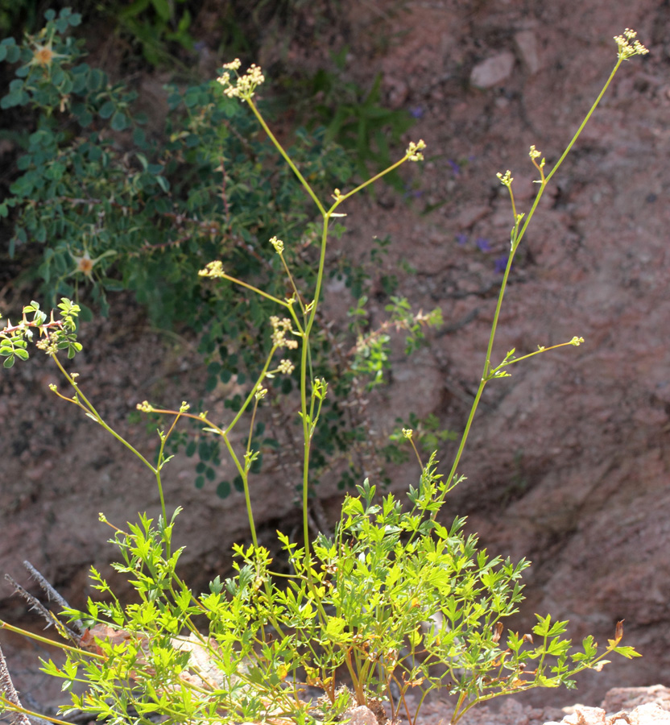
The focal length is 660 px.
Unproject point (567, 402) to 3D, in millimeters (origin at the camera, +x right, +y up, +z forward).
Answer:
(1001, -172, 2832)

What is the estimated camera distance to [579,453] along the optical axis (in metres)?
2.79

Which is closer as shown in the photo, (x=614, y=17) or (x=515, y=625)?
(x=515, y=625)

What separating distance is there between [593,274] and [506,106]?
3.04ft

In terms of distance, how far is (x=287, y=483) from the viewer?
2.58m

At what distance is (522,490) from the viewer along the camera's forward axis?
283 centimetres

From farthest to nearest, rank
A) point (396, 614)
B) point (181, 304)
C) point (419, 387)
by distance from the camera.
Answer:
point (419, 387)
point (181, 304)
point (396, 614)

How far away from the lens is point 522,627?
2.60m

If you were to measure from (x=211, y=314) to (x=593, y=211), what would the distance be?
5.98ft

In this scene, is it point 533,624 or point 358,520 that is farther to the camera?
point 533,624

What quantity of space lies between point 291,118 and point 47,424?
1808mm

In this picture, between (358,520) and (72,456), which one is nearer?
(358,520)

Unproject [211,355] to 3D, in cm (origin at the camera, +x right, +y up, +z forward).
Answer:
(-41, 2, 221)

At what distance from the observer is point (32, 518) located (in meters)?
2.86

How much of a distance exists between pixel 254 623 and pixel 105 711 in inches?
12.9

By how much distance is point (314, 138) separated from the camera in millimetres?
2277

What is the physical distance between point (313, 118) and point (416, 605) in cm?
233

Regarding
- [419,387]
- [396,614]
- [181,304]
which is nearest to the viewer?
[396,614]

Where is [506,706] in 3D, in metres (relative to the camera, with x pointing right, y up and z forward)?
(0.49, -0.98, 1.87)

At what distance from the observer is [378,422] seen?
285cm

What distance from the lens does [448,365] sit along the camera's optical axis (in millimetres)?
2951

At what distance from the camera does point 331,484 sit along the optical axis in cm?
279

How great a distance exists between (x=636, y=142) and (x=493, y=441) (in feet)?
4.95
